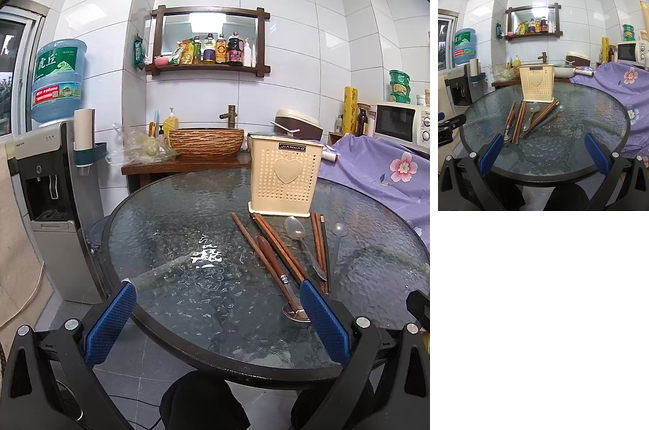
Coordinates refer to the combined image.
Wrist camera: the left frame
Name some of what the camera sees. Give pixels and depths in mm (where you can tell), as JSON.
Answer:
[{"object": "water dispenser", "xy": [54, 198]}, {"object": "clear plastic spoon", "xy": [339, 229]}, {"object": "woven basin", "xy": [206, 142], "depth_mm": 856}, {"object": "metal spoon", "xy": [300, 238], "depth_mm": 320}, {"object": "wooden-handled spoon", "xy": [272, 261], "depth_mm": 259}, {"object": "cream perforated utensil holder", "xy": [285, 177], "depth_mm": 372}]

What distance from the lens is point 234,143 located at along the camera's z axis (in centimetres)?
91.5

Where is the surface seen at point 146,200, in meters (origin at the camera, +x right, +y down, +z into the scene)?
(-0.169, -0.037, 0.482)

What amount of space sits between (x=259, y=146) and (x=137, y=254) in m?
0.278

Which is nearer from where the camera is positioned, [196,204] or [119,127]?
[196,204]

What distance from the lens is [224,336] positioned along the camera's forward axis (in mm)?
169

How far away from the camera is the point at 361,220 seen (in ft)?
1.298

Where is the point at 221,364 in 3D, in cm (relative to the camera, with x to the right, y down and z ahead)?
(0.5, 12.4, 13.6)

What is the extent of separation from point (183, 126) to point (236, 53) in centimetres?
57.6

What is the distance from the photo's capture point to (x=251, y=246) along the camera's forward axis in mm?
310

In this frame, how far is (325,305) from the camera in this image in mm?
75

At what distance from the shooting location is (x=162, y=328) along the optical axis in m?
0.172

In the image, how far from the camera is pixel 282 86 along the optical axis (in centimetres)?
110.4

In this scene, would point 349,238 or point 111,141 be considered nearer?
point 349,238

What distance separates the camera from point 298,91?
1.114 m

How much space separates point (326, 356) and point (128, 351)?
90.1 centimetres

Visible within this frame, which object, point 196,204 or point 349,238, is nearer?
point 349,238

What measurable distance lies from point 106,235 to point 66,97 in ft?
2.344
